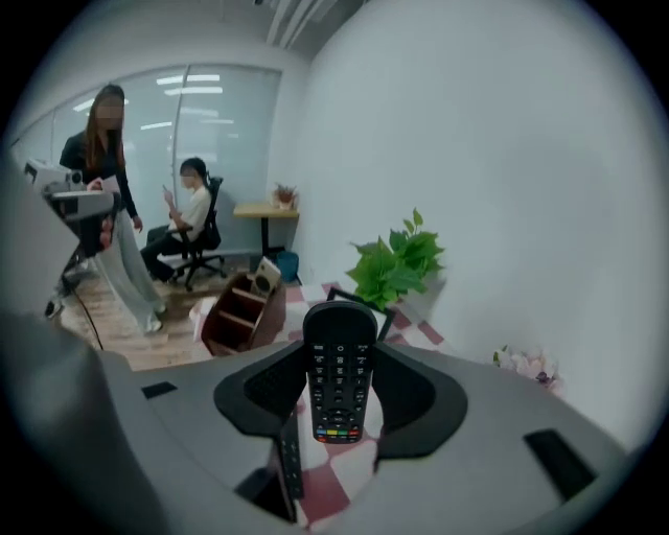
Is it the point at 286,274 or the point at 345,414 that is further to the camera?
the point at 286,274

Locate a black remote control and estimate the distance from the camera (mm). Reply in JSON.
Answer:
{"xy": [338, 385], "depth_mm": 90}

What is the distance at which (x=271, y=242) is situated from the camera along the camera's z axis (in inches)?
78.43

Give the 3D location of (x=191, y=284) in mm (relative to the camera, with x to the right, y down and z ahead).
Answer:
(-1520, 190, 1301)

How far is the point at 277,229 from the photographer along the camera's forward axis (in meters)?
1.93

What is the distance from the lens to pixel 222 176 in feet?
4.52

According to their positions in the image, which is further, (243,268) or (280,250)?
(280,250)

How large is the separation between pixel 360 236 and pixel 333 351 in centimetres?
63.8

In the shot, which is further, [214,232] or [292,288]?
[214,232]

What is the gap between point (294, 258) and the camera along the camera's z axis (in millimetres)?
1618

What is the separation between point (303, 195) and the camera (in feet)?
4.20

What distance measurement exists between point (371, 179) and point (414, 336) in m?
0.58

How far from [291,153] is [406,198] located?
5.606 ft

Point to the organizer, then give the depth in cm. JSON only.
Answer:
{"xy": [241, 310], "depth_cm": 29.3}

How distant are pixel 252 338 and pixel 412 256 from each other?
353mm

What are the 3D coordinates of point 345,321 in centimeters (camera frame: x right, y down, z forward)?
(0.4, 3.2, 9.1)

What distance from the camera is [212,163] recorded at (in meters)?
1.26

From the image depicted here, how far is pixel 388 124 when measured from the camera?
45.8cm

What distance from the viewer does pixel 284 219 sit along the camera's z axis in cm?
189.6
